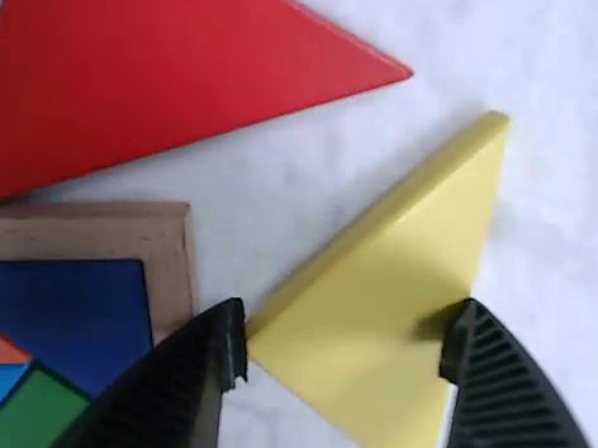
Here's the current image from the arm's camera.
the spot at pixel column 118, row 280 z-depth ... 120 millimetres
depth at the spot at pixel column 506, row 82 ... 111 millimetres
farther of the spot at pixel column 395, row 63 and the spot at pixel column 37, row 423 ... The spot at pixel column 37, row 423
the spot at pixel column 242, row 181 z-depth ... 121 millimetres
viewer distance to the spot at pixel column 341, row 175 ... 120 millimetres
